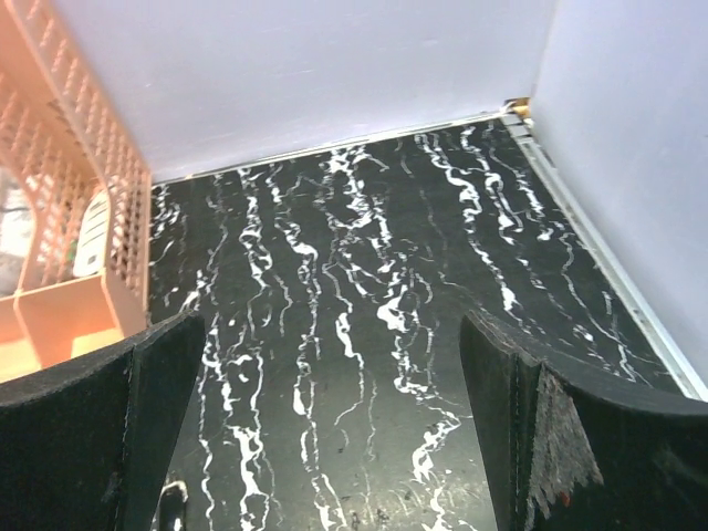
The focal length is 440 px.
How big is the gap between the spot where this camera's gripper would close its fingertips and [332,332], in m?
0.310

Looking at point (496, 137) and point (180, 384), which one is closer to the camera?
point (180, 384)

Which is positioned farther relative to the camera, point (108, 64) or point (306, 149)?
point (306, 149)

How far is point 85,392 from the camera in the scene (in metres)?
0.080

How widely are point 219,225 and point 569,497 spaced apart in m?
0.538

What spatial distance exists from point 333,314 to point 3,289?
1.046 feet

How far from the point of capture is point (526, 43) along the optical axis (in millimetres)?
591

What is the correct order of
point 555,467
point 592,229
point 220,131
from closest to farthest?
1. point 555,467
2. point 592,229
3. point 220,131

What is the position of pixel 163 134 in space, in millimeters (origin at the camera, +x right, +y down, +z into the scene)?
(-265, -187, 597)

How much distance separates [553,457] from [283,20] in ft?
1.845

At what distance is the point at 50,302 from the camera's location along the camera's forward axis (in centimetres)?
42.3

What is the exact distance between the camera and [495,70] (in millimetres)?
617

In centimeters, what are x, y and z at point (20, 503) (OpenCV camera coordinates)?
(-5.1, 3.6, 6.6)

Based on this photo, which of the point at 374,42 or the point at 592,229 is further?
the point at 374,42

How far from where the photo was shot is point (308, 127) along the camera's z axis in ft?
2.066

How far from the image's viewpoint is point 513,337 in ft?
0.365

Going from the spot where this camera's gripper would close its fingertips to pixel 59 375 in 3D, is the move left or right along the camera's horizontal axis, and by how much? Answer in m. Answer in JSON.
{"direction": "left", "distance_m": 0.051}

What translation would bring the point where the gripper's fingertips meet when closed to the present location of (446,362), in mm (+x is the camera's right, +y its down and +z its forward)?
(97, 74, 275)

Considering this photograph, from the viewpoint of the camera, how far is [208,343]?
46.1 centimetres

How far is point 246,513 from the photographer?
36.0 cm

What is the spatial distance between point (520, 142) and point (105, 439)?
0.632m

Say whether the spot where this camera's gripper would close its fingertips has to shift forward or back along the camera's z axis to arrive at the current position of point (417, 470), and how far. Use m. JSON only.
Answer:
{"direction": "forward", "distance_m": 0.220}

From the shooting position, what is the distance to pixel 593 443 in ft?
0.232

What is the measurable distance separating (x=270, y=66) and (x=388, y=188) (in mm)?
218

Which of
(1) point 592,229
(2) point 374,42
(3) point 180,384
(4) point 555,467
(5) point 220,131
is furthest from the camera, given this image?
(5) point 220,131

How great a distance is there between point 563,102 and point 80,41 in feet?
1.967

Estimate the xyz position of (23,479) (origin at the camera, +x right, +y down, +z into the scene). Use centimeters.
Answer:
(-5.0, 3.2, 6.5)
